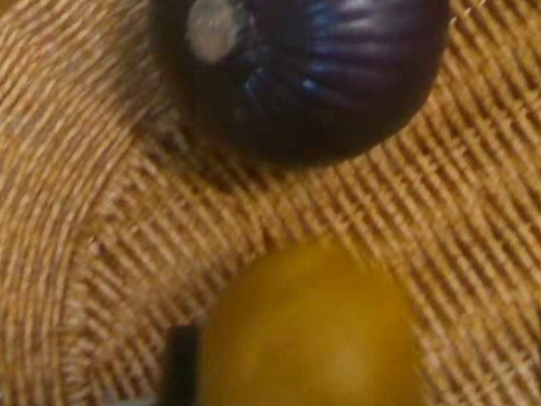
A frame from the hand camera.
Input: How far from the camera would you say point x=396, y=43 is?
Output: I'd estimate 25cm.
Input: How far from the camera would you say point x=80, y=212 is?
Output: I'd estimate 30cm.
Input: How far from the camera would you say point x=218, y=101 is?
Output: I'd estimate 26cm.
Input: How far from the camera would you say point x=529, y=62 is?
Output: I'd estimate 30cm.
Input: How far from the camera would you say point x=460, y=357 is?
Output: I'd estimate 28cm.
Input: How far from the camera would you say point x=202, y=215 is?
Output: I'd estimate 29cm.
